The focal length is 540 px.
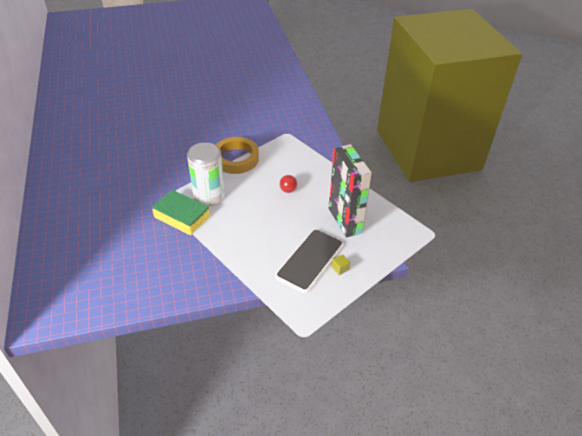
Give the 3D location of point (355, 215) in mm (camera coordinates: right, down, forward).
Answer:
(124, -4, 1045)

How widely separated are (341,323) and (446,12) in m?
1.526

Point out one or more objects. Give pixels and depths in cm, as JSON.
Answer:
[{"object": "sponge", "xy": [181, 212], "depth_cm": 108.4}, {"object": "ball", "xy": [288, 183], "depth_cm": 114.5}, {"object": "block", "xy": [340, 265], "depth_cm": 100.1}]

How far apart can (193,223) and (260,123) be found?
395mm

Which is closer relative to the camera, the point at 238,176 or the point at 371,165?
the point at 238,176

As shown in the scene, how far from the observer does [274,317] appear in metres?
2.078

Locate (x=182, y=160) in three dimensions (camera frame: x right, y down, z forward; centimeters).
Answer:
(-25.0, -13.2, 125.0)

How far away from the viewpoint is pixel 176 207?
1.094m

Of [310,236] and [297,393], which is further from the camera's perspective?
[297,393]

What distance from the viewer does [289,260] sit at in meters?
1.028

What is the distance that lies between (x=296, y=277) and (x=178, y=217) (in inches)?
10.51

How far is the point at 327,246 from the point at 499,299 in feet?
4.451

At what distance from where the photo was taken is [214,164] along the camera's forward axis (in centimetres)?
106.9

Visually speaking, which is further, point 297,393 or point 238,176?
point 297,393

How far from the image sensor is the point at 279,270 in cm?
101.1

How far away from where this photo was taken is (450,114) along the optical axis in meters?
2.395

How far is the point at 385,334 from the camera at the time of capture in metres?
2.029

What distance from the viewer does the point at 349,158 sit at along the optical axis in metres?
1.004
